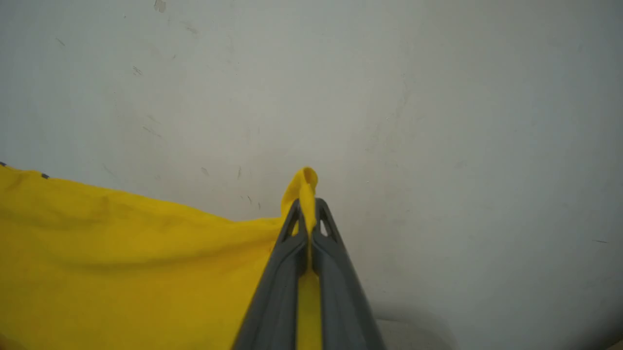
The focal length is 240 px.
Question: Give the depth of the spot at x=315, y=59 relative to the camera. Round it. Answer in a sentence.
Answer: It's 13 inches away.

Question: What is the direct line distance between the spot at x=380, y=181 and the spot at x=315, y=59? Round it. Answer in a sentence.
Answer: That's roughly 9 inches.

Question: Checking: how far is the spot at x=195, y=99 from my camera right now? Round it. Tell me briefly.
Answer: 15 inches or so.

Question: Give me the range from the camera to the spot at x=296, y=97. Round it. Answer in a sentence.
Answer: The camera is 14 inches from the spot at x=296, y=97.

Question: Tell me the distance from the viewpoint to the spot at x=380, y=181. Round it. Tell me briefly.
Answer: 16 inches.

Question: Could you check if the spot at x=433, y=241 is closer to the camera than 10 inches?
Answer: No

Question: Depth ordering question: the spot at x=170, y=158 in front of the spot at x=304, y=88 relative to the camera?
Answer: No

